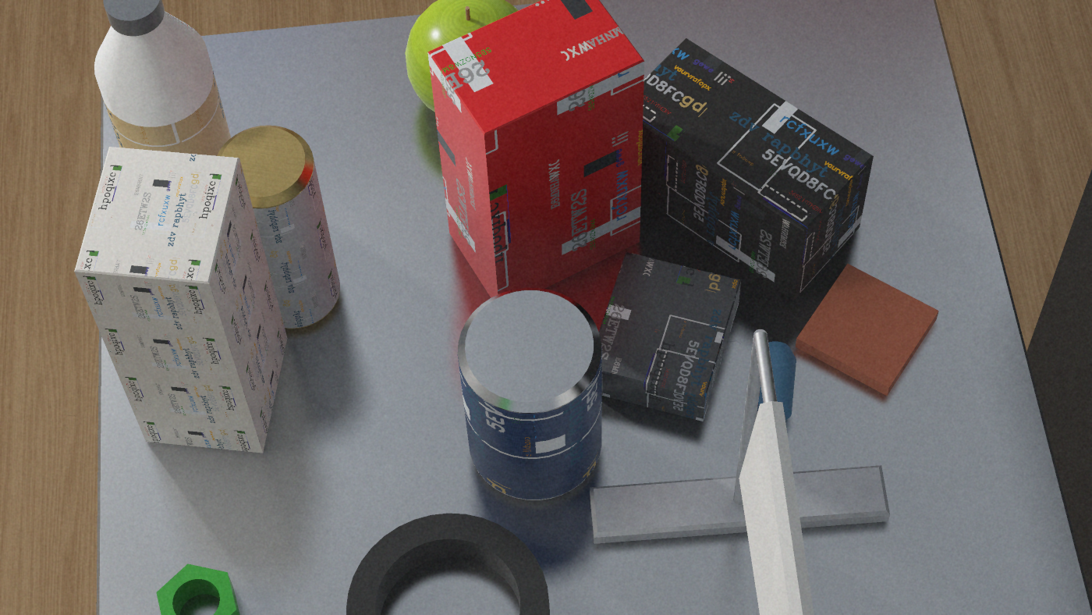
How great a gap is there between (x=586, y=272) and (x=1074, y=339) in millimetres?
606

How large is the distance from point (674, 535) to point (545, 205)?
19.2cm

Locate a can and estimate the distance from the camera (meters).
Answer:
(289,221), 1.091 meters

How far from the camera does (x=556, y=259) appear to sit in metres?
1.18

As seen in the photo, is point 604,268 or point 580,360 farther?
point 604,268

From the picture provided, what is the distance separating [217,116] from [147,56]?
0.07m

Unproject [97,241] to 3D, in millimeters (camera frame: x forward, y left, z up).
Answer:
(1004, 219, 32)

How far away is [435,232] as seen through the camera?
1.22 metres

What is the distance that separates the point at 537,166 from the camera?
1088 mm

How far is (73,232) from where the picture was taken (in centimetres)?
212.8

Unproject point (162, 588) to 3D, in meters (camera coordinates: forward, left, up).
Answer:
(1.084, 0.202, -0.148)

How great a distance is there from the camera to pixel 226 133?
1187mm

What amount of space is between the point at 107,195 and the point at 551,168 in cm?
23.5

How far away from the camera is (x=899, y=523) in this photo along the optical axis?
1.11 meters

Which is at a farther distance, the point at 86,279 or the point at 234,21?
the point at 234,21

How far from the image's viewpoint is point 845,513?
3.627 ft

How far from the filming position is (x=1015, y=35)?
2.23 m

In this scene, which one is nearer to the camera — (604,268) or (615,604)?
(615,604)
